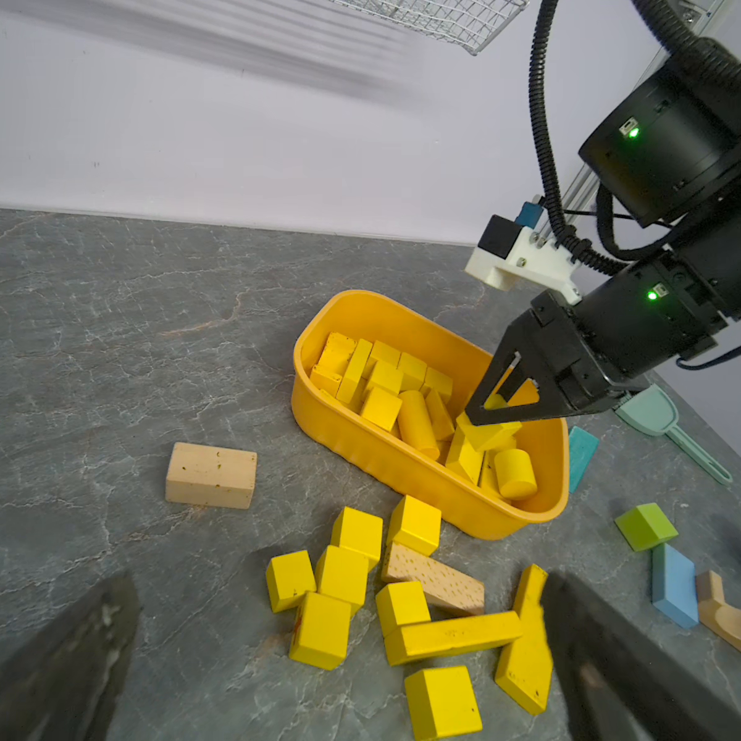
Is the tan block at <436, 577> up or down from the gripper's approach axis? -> down
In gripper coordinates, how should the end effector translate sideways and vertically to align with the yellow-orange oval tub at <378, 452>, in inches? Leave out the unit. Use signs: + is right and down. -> 1.6, 4.7
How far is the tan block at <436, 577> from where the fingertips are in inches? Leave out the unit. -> 9.7
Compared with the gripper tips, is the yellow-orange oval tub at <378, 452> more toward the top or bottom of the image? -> top
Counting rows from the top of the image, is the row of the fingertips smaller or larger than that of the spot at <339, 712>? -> smaller
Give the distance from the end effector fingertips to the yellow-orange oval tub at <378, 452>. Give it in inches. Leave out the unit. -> 9.4
